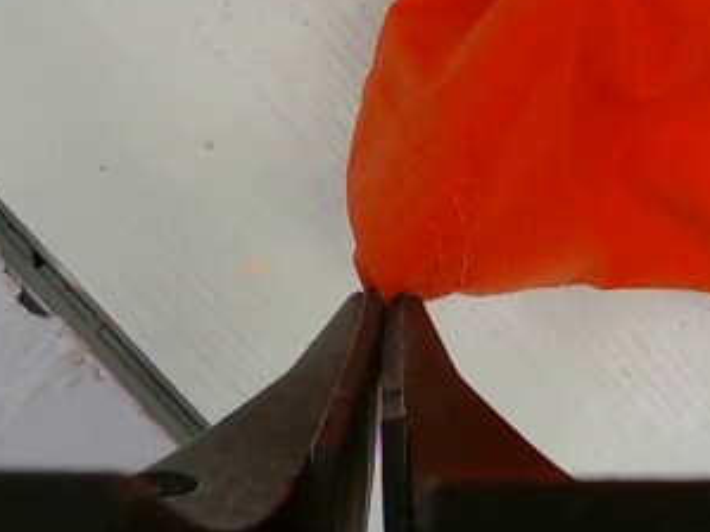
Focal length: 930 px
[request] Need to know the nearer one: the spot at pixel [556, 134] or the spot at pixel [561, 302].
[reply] the spot at pixel [556, 134]
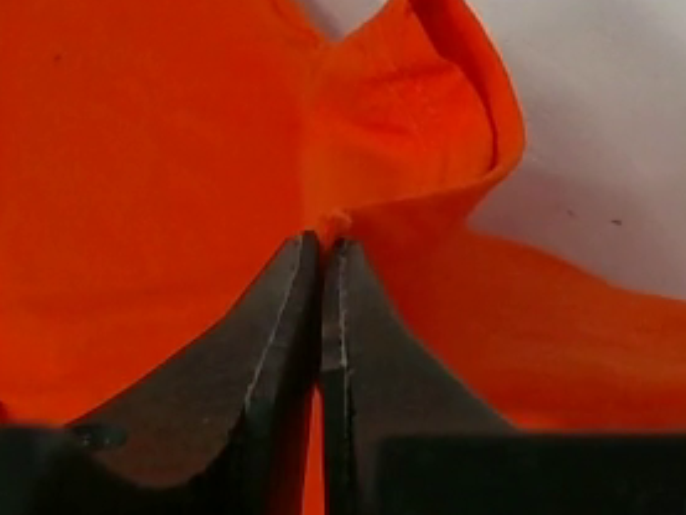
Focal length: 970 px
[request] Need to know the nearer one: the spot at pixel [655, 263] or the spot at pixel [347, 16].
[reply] the spot at pixel [655, 263]
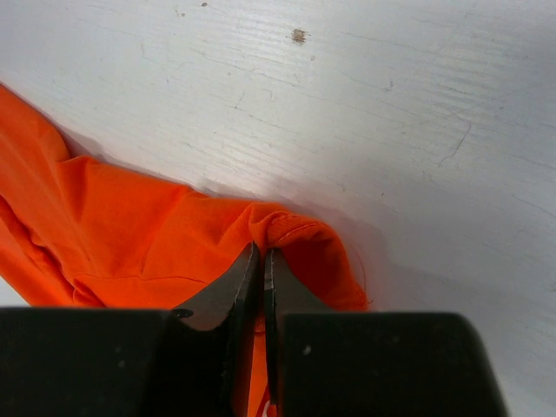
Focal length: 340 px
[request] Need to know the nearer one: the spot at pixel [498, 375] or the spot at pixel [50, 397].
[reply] the spot at pixel [50, 397]
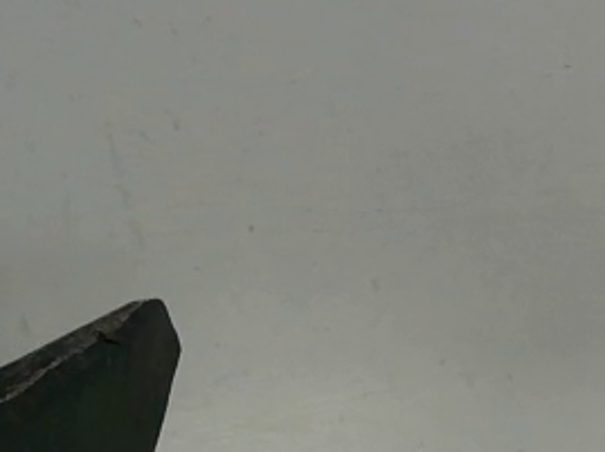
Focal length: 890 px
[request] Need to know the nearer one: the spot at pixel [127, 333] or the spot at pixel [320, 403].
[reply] the spot at pixel [127, 333]
